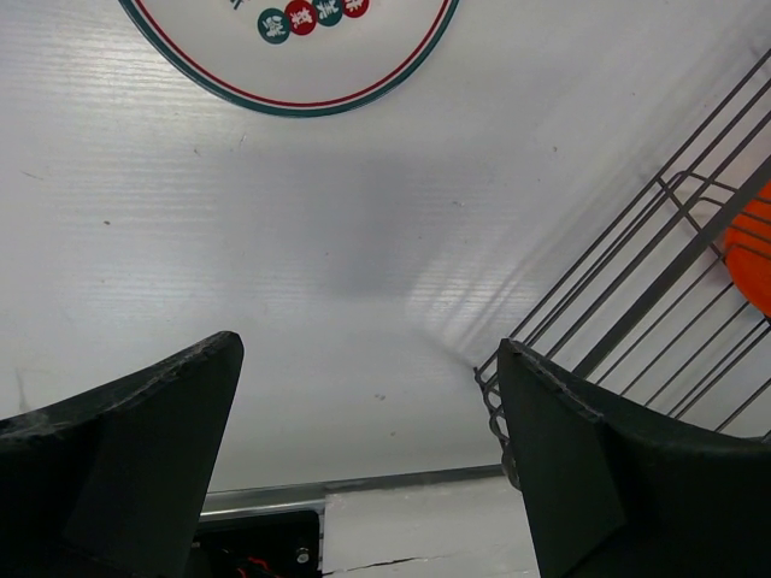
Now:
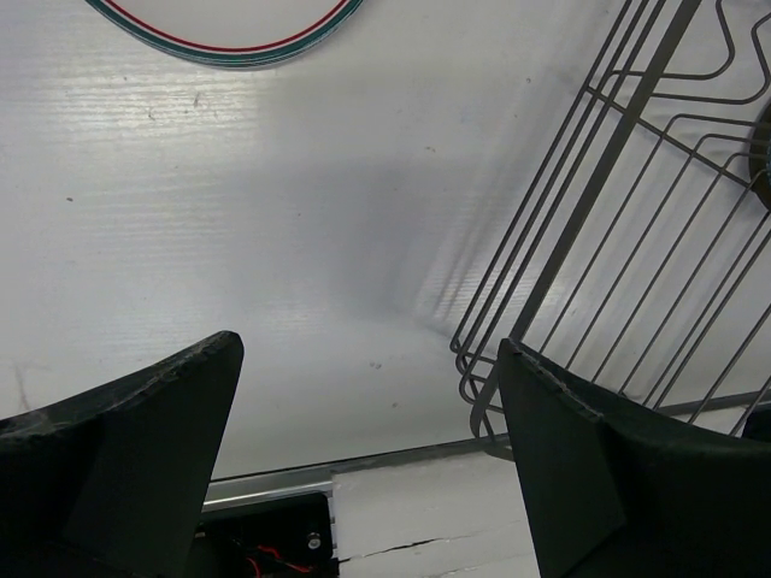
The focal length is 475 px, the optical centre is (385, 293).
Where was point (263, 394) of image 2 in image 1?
[268, 415]
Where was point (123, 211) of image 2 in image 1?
[152, 232]
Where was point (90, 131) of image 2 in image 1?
[129, 153]
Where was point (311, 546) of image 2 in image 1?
[300, 560]
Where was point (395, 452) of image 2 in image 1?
[387, 475]
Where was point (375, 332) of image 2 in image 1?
[383, 365]
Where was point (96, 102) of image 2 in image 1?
[138, 126]
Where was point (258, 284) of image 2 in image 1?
[276, 312]
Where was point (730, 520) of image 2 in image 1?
on the gripper
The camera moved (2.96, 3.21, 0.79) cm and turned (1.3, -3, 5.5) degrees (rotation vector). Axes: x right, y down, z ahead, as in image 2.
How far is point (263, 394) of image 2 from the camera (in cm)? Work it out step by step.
Same point in image 1: (268, 415)
Lens distortion: small
Without the rotation = (268, 415) rotated by (-1.3, 3, -5.5) degrees = (306, 435)
Shift in x = 306 − 263 = 43 px
Pixels from centre = 306 − 385 = -79 px
Depth = (focal length × move right − pixels from centre × move ahead) / shift = (475 × 2.96 − (-79) × 0.79) / 43 = (1406 − (-62.41)) / 43 = 1468.41 / 43 = 34.1 cm
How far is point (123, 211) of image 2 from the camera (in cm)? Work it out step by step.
Same point in image 1: (152, 232)
Lens distortion: small
Without the rotation = (152, 232) rotated by (-1.3, 3, -5.5) degrees = (178, 265)
Shift in x = 178 − 123 = 55 px
Pixels from centre = 178 − 385 = -207 px
Depth = (focal length × move right − pixels from centre × move ahead) / shift = (475 × 2.96 − (-207) × 0.79) / 55 = (1406 − (-163.53)) / 55 = 1569.53 / 55 = 28.5 cm
